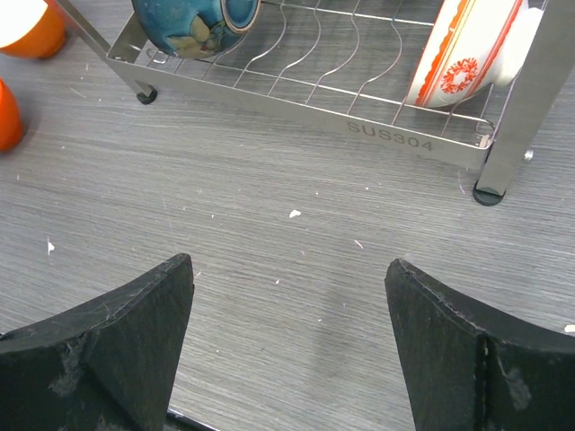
distance camera the dish rack at [387, 135]
No need to be exact. -> 27 centimeters
Where along the depth axis is the point at [39, 279], counting from the camera? No need to be exact. -> 42 centimeters
camera to the point at [275, 30] distance pls
No need to be exact. -> 43 centimeters
